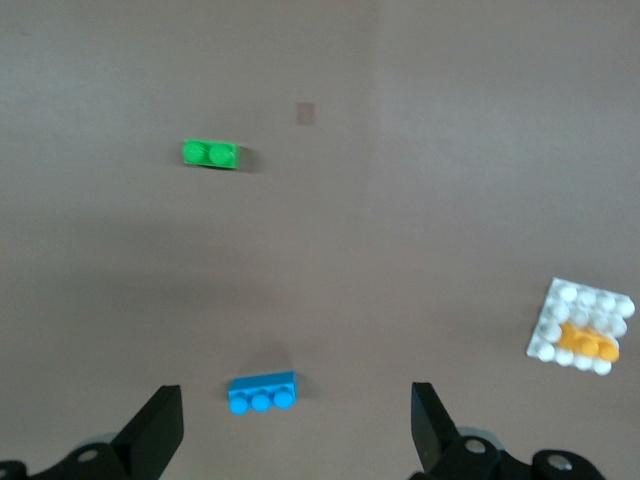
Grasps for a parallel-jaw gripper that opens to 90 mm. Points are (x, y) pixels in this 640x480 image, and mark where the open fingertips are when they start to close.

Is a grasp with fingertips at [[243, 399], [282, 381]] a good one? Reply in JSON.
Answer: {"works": false, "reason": "too_narrow"}

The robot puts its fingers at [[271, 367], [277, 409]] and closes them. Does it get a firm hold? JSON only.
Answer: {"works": true}

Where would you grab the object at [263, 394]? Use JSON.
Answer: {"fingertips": [[270, 366], [273, 412]]}

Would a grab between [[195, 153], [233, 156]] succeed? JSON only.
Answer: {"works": false, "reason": "too_narrow"}

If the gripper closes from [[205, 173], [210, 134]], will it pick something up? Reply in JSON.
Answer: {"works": true}

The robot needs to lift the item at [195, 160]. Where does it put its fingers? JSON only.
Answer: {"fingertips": [[213, 173], [215, 135]]}

